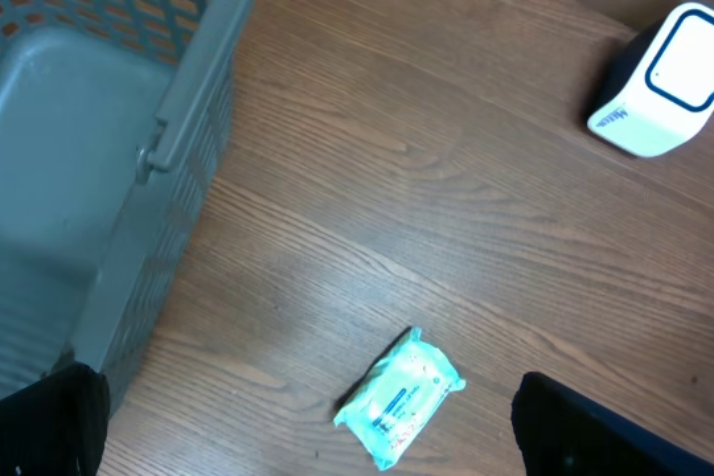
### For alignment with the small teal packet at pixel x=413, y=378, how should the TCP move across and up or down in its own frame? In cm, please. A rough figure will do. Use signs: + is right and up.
(10, -24)

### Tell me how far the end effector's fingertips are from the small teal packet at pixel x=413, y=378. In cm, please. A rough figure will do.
36

